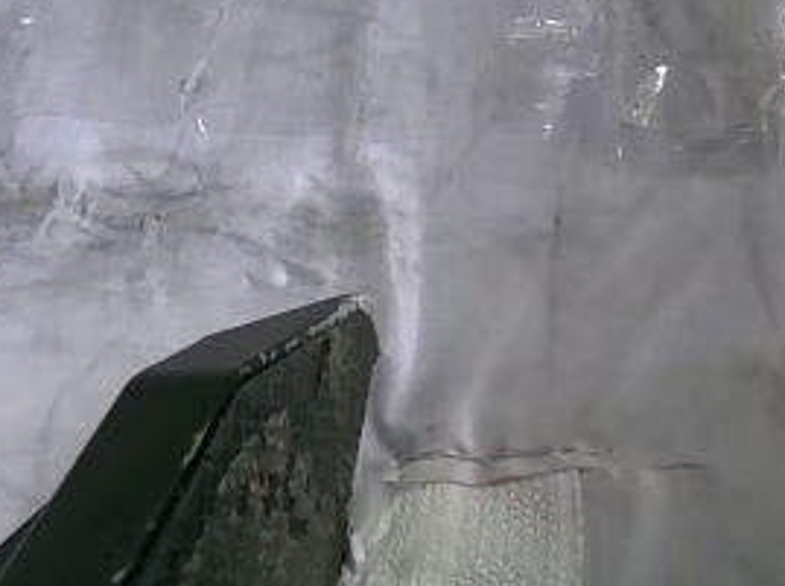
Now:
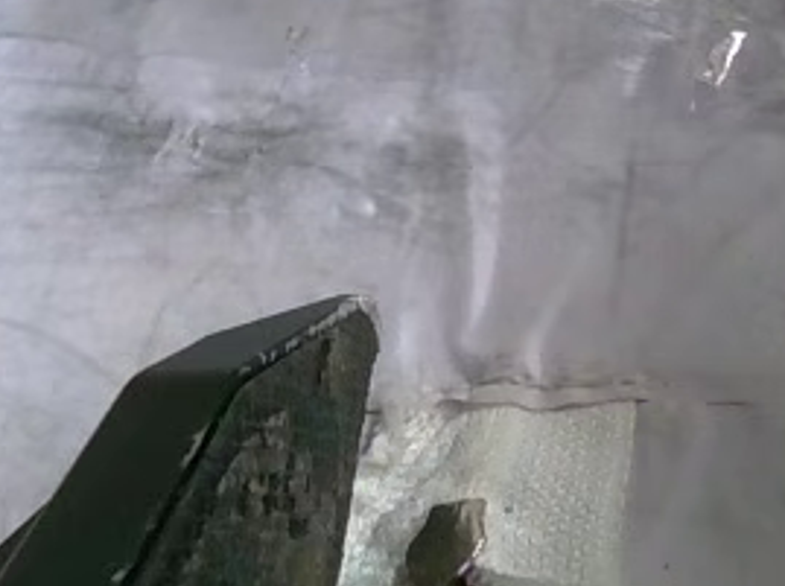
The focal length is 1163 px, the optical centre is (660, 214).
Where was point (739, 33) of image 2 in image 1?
[663, 68]
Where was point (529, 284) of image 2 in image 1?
[458, 349]
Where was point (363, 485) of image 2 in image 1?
hidden
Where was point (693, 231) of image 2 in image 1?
[628, 283]
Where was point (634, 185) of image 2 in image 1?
[563, 235]
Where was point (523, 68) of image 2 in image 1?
[438, 113]
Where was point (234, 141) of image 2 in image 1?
[128, 206]
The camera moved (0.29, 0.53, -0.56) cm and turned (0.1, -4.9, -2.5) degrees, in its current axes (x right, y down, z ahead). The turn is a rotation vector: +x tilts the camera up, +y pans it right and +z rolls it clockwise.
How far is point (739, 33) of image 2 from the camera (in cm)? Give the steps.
In image 1: (663, 68)
Lens distortion: small
Corrected for the turn = (663, 68) rotated by (-0.1, 4.9, 2.5) degrees = (769, 72)
Parallax in y = 72 - 33 = 39 px
Pixels from centre = 72 - 214 = -142 px
Depth = (focal length × move down - pixels from centre × move ahead) / parallax = (1163 × 0.53 - (-142) × (-0.56)) / 39 = (616.39 - 79.52) / 39 = 536.87 / 39 = 13.8 cm
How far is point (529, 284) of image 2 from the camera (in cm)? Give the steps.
In image 1: (458, 349)
Lens distortion: small
Corrected for the turn = (458, 349) rotated by (-0.1, 4.9, 2.5) degrees = (553, 343)
Parallax in y = 343 - 284 = 59 px
Pixels from centre = 343 - 214 = 129 px
Depth = (focal length × move down - pixels from centre × move ahead) / parallax = (1163 × 0.53 - 129 × (-0.56)) / 59 = (616.39 - (-72.24)) / 59 = 688.63 / 59 = 11.7 cm
